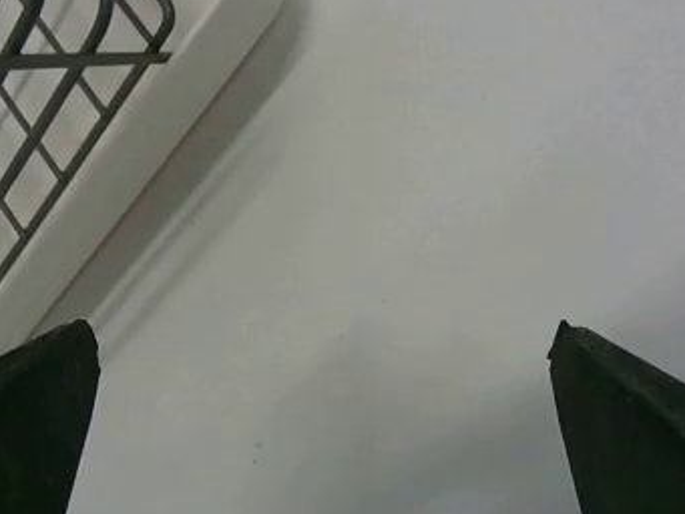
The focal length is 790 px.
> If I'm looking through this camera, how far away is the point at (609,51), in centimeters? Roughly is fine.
In camera coordinates, the point at (609,51) has a depth of 20 cm.
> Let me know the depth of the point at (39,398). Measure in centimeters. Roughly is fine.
The camera sees the point at (39,398) at a depth of 12 cm.
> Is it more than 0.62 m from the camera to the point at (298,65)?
Nope.
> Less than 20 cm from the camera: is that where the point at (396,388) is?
Nope.
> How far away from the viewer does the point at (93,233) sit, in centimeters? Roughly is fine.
The range from the camera to the point at (93,233) is 29 cm.
